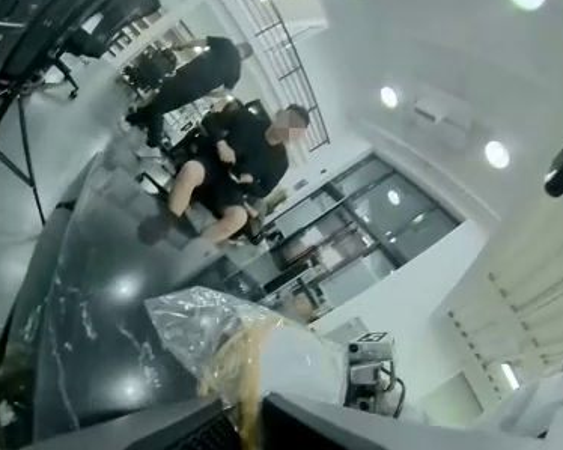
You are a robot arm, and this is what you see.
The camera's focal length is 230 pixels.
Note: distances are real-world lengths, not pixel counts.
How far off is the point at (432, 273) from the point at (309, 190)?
419.1 cm
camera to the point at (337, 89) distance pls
659.8 cm
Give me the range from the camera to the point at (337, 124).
729.5 cm
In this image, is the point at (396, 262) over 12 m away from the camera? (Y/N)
N
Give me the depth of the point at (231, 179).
139.4 cm
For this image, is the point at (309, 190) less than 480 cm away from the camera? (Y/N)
N
